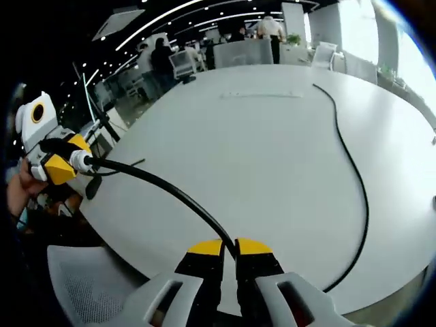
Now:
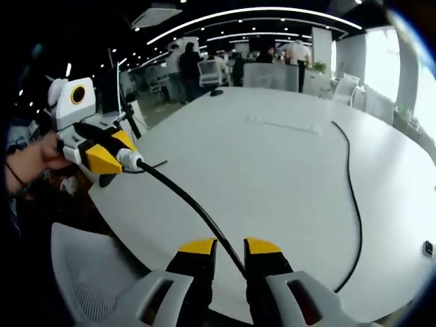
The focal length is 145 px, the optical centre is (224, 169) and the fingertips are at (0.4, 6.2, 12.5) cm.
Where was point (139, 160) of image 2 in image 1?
[86, 158]
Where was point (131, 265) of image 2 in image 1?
[128, 274]
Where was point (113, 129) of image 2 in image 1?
[71, 135]
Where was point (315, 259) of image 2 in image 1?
[319, 235]
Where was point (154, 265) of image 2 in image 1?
[152, 273]
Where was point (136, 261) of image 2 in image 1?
[133, 270]
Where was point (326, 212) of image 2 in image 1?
[322, 178]
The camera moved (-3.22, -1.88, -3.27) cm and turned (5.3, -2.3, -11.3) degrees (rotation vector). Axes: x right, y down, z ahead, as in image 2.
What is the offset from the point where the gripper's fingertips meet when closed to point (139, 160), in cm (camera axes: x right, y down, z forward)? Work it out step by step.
In image 1: (86, 158)
Lens distortion: too large to triangulate
Estimated depth ≈ 11.1 cm
Right of the camera ≈ -7.5 cm
Down from the camera ≈ -0.8 cm
From the fingertips = (right, down, depth) - fingertips = (-7.5, -0.8, 11.1) - (0.4, 6.2, 12.5) = (-7.9, -7.0, -1.4) cm
If I closed now, would that point be between the fingertips? no
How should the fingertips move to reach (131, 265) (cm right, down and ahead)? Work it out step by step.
In image 1: (128, 274)
Lens distortion: too large to triangulate
Estimated depth ≈ 20.8 cm
Right of the camera ≈ -19.9 cm
Down from the camera ≈ 20.5 cm
From the fingertips = (right, down, depth) - fingertips = (-19.9, 20.5, 20.8) - (0.4, 6.2, 12.5) = (-20.3, 14.3, 8.3) cm
If I closed now, would that point be between the fingertips? no
